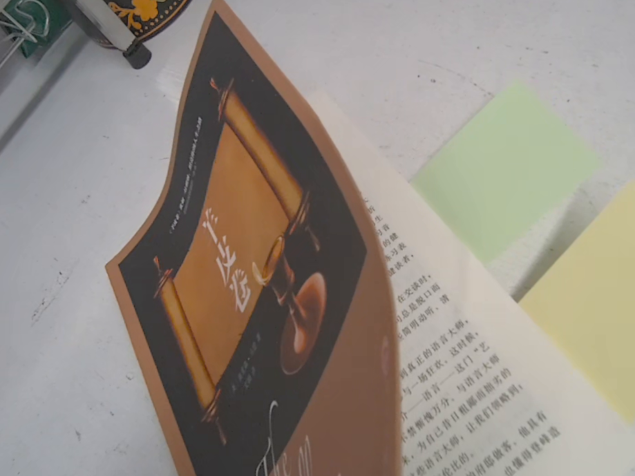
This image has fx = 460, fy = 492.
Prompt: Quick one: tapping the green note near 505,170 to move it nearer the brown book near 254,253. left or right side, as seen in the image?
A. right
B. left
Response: A.

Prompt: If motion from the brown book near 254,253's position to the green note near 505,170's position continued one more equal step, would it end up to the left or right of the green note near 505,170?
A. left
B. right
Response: B.

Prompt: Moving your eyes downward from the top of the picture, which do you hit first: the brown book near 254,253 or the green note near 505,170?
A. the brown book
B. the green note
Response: B.

